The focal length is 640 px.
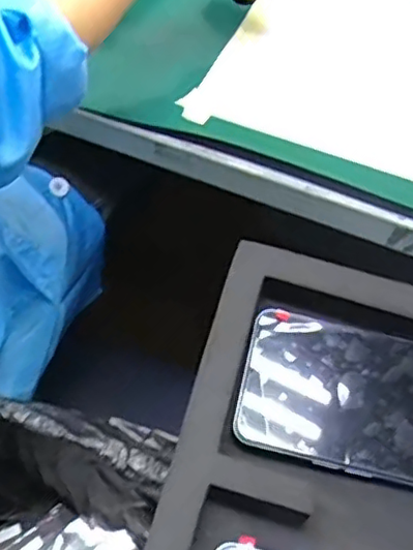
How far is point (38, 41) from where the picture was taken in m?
0.41

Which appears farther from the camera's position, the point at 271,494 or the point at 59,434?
the point at 59,434

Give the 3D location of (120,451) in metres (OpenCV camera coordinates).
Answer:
(-0.071, 0.145, 0.526)

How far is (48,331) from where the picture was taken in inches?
27.21

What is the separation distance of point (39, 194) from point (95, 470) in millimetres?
294

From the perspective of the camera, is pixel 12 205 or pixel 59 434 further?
pixel 12 205

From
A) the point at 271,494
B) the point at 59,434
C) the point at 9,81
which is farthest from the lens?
the point at 59,434

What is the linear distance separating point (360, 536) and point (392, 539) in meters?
0.02

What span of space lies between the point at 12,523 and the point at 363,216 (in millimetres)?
464

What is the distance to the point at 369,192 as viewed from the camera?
0.54 metres

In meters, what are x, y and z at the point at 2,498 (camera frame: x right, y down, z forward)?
(-0.197, 0.216, 0.620)

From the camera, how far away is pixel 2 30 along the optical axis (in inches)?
15.98

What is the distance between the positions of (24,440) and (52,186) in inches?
10.71

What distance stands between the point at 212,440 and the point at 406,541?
108 millimetres

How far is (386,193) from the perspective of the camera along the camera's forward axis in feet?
1.78

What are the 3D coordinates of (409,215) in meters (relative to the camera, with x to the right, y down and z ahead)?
(0.172, -0.050, 0.537)

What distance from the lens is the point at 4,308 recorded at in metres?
0.64

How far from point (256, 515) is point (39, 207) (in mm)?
443

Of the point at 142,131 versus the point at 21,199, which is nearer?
the point at 142,131

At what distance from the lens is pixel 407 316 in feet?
1.14

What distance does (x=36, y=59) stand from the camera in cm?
41.2

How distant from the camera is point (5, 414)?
1.786 ft

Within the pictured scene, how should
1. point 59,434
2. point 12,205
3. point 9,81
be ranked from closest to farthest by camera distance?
point 9,81 < point 59,434 < point 12,205
